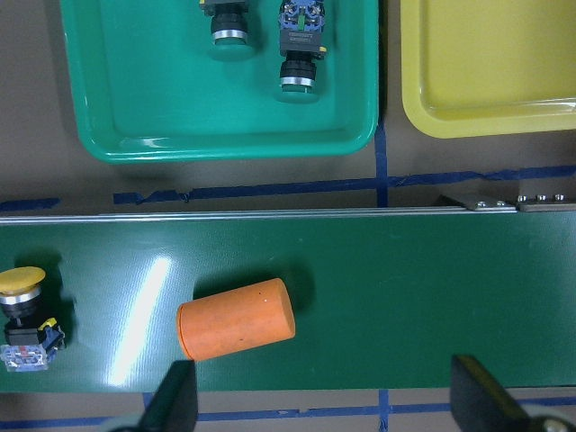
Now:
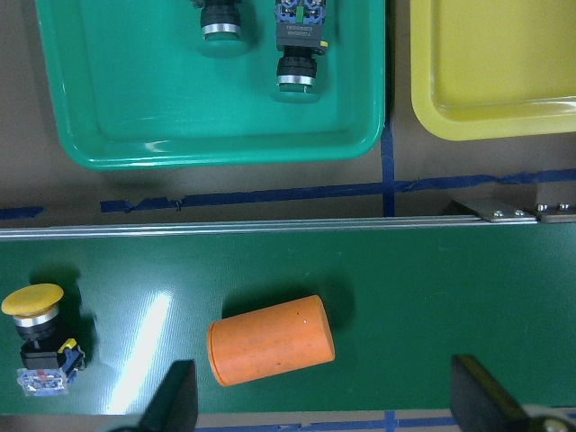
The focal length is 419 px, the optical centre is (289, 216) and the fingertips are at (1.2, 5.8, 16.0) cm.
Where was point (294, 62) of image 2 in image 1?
[296, 65]
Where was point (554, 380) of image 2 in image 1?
[532, 362]
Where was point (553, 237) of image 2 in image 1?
[529, 224]
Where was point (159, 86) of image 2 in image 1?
[171, 87]
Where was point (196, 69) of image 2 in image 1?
[206, 71]
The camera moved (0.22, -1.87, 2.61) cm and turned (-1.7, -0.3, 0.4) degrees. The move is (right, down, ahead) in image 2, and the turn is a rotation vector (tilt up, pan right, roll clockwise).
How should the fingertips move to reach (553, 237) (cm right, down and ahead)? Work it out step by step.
In image 1: (529, 224)
Lens distortion: small
With the camera's turn undone = (529, 224) rotated by (1.7, 0.3, -0.4) degrees = (532, 210)
Disparity in y = 210 - 237 = -27 px
Pixels from centre = 210 - 216 = -6 px
Depth = (focal length * move down - pixels from centre * move ahead) / disparity = (419 * (-1.87) - (-6) * 2.61) / (-27) = (-783.53 - (-15.66)) / (-27) = -767.87 / (-27) = 28.4 cm
Right of the camera = (x - centre x) * depth / focal length = (553 - 289) * 28.4 / 419 = 17.9 cm
Down from the camera = (y - centre y) * depth / focal length = (237 - 216) * 28.4 / 419 = 1.4 cm
Offset = (right, down, depth) - fingertips = (17.9, 1.4, 28.4) - (1.2, 5.8, 16.0) = (16.7, -4.4, 12.4) cm
Between the fingers? no
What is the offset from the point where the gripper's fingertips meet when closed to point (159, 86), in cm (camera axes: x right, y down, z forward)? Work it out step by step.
In image 1: (171, 87)
Lens distortion: small
With the camera's turn undone = (171, 87) rotated by (1.7, 0.3, -0.4) degrees = (171, 74)
Disparity in x = 171 - 159 = 12 px
Pixels from centre = 171 - 289 = -118 px
Depth = (focal length * move right - pixels from centre * move ahead) / disparity = (419 * 0.22 - (-118) * 2.61) / 12 = (92.18 - (-307.98)) / 12 = 400.16 / 12 = 33.3 cm
Right of the camera = (x - centre x) * depth / focal length = (159 - 289) * 33.3 / 419 = -10.3 cm
Down from the camera = (y - centre y) * depth / focal length = (86 - 216) * 33.3 / 419 = -10.3 cm
Offset = (right, down, depth) - fingertips = (-10.3, -10.3, 33.3) - (1.2, 5.8, 16.0) = (-11.5, -16.1, 17.3) cm
Between the fingers? no
